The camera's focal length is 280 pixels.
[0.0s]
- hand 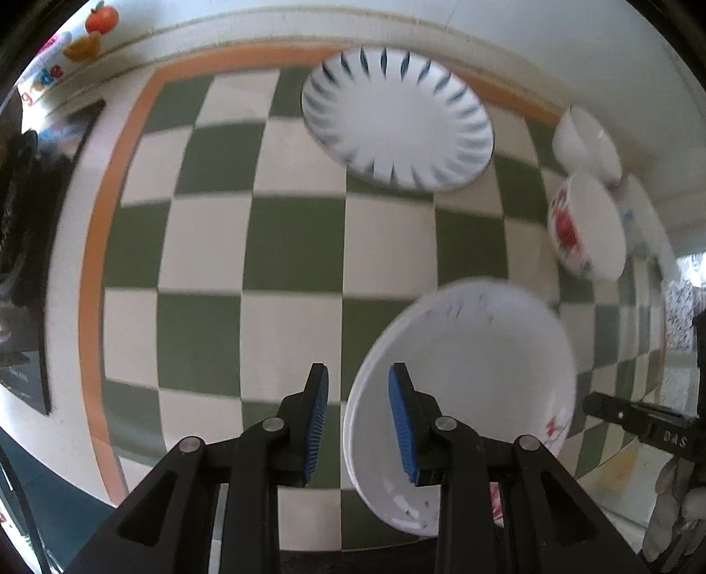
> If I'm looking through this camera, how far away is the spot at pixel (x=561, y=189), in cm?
20.4cm
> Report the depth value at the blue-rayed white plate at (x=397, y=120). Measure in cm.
23.9cm
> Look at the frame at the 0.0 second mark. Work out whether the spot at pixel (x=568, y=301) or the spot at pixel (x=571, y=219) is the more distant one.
the spot at pixel (x=568, y=301)
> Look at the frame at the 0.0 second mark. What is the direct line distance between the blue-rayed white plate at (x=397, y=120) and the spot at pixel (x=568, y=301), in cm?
26.4cm
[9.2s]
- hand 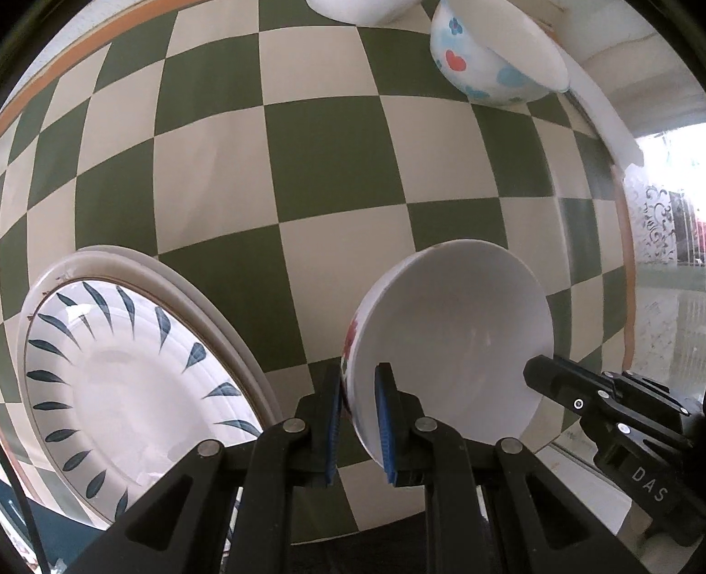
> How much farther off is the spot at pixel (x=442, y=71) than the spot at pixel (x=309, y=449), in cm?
9.4cm
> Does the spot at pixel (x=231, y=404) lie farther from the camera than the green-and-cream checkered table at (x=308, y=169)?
no
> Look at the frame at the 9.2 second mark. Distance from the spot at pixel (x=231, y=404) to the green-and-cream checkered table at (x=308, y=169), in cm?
14.3cm
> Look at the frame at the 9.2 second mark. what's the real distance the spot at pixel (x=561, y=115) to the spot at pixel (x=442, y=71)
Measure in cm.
17.0cm
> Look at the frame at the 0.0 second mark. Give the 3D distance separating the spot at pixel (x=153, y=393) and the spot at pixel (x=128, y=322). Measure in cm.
6.6cm
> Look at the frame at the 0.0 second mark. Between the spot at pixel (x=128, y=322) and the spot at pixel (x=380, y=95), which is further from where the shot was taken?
the spot at pixel (x=380, y=95)
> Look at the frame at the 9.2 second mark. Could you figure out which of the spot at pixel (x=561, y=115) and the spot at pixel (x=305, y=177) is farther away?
the spot at pixel (x=561, y=115)
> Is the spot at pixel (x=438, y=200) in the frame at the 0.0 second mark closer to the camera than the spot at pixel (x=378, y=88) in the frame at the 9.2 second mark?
no
